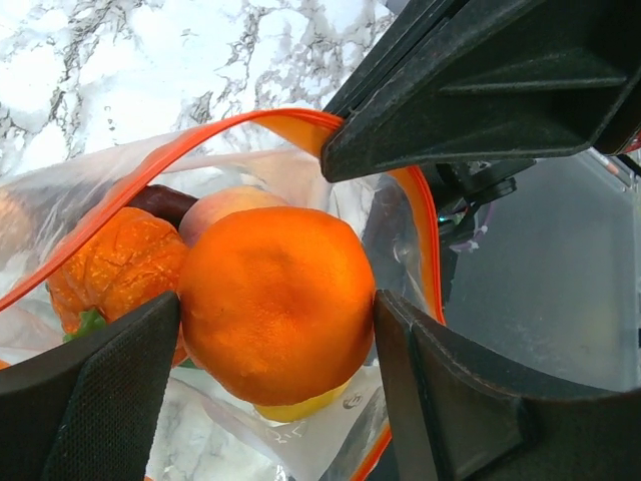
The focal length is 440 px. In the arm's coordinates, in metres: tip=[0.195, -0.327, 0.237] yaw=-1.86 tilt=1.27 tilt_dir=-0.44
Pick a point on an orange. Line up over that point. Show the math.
Orange: pixel (276, 285)
Where the gripper would land: (276, 299)
Gap right in the picture ≈ -0.007 m
Gap up in the picture ≈ 0.000 m
Picture right, in the arm's axes = (cos(yaw), sin(yaw)) = (cos(-1.86), sin(-1.86)) = (-0.285, -0.958)
Picture up, in the arm's axes = (-sin(yaw), cos(yaw)) = (0.958, -0.285)
Move = gap right × picture right + gap up × picture up = -0.007 × (-0.285, -0.958) + 0.000 × (0.958, -0.285) = (0.002, 0.007) m
Goal = tip + move = (0.195, -0.327) + (0.002, 0.007) = (0.197, -0.320) m
Distance to move = √(0.002² + 0.007²) = 0.007 m
Lined up before the move (within 0.02 m)? 0.007 < 0.02, so yes
